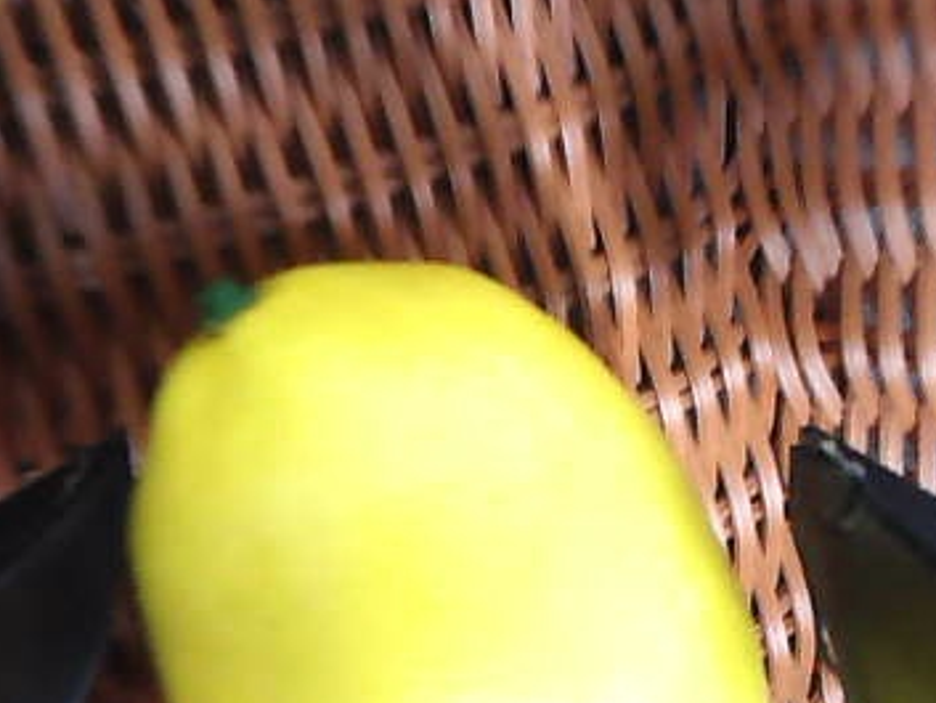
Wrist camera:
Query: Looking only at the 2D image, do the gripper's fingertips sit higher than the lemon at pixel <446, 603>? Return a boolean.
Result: True
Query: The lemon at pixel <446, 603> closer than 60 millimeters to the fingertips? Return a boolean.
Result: True
